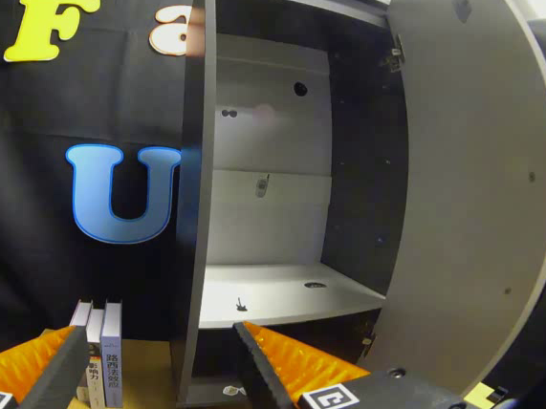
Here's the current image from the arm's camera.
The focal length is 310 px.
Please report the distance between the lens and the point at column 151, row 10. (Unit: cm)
68.9 centimetres
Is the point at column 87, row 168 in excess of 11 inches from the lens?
yes
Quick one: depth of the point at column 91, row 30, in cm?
60.8 centimetres
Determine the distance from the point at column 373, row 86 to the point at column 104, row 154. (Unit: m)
0.644 metres
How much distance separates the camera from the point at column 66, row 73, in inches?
23.3 inches
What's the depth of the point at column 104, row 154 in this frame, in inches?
25.8 inches
